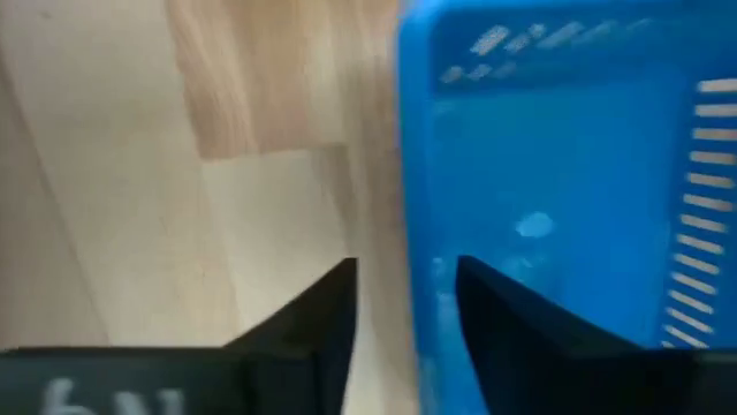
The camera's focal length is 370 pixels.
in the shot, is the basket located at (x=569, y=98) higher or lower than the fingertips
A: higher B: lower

A

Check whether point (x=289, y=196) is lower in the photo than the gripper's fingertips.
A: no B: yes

A

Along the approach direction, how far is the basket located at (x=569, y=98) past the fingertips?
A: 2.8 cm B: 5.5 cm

A

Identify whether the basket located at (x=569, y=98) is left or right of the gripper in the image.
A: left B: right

B

